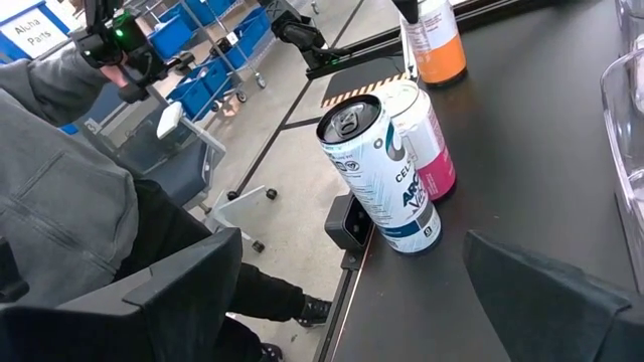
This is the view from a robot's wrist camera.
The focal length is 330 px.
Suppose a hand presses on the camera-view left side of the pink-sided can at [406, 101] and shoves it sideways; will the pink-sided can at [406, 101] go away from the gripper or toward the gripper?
Away from the gripper.
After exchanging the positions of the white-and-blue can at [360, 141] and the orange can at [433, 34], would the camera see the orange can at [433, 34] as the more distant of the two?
No.
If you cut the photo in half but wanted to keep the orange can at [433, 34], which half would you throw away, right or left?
Left.
